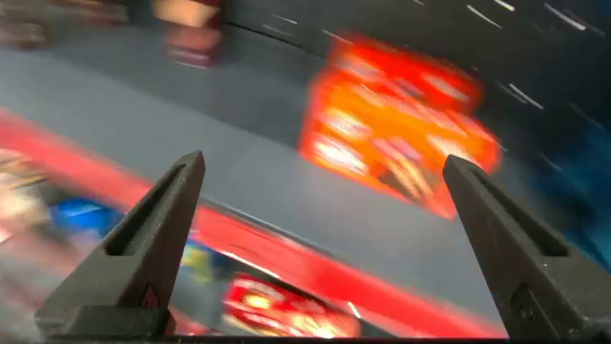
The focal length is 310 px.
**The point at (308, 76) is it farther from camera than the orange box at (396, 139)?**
yes

